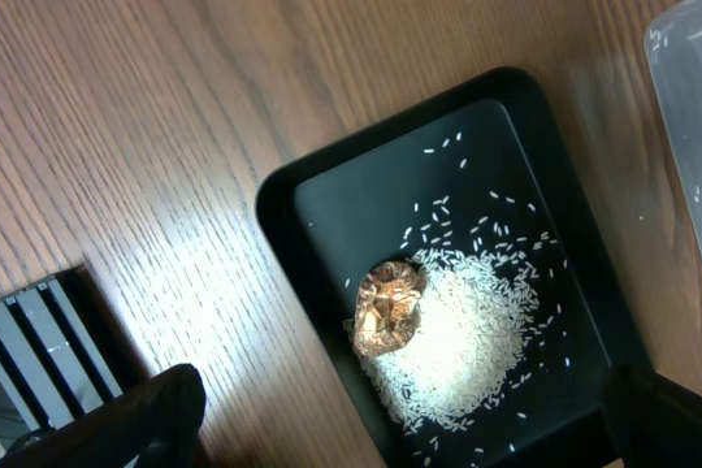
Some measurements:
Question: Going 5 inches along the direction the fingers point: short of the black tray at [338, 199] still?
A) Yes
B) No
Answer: A

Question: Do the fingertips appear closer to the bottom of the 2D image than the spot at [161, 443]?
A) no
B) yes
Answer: A

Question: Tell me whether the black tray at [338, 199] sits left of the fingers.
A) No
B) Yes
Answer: B

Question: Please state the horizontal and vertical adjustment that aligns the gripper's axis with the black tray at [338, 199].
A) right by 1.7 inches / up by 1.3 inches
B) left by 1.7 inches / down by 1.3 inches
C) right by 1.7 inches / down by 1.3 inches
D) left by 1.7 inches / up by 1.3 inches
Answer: B

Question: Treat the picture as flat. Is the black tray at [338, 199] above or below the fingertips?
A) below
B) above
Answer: B

